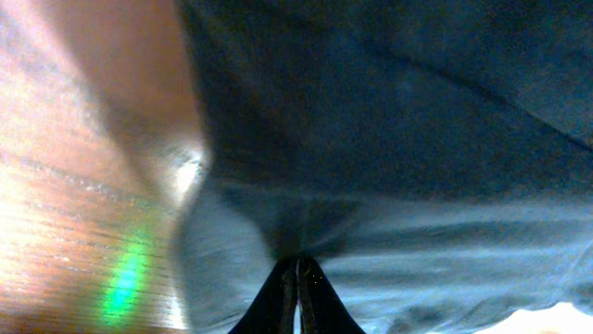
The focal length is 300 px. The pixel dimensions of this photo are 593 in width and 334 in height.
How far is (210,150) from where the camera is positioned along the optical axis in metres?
0.06

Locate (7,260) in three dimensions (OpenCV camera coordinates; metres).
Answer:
(-0.080, 0.026, 0.082)

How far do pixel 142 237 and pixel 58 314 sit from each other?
64 millimetres

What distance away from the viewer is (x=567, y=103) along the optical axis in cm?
6.9

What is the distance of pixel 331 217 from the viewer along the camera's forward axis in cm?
8.5

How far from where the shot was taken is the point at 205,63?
0.05 metres

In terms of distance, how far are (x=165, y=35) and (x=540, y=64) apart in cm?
7.2

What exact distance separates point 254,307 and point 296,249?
0.03 m

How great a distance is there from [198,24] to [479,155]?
0.07 metres

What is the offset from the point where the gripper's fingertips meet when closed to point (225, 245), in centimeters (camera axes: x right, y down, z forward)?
(-2.1, -1.1, -0.6)

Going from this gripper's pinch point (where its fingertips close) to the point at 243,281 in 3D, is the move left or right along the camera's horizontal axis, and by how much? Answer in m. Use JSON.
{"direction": "left", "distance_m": 0.019}

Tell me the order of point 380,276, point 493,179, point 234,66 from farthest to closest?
point 380,276
point 493,179
point 234,66

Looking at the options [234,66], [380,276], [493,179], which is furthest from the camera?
[380,276]

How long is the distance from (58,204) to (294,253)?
6.4 centimetres

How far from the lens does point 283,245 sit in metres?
0.09

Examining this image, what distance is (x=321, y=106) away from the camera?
0.06m

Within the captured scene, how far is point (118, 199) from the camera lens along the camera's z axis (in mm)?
70

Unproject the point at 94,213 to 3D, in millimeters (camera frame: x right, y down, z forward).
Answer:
(-50, 11, 72)

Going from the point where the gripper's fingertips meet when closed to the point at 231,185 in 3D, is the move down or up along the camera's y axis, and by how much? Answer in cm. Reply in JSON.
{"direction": "up", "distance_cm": 3.0}

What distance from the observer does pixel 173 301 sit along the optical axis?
0.371ft

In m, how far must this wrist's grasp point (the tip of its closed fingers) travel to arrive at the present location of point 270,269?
0.01

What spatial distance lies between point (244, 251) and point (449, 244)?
2.79 inches

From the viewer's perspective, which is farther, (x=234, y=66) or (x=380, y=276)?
(x=380, y=276)

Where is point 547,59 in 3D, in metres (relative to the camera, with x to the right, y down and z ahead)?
(0.050, -0.022, 0.060)

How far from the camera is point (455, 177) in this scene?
8.0 cm

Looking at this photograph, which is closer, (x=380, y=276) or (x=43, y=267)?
(x=43, y=267)

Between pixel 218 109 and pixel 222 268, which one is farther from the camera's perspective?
pixel 222 268
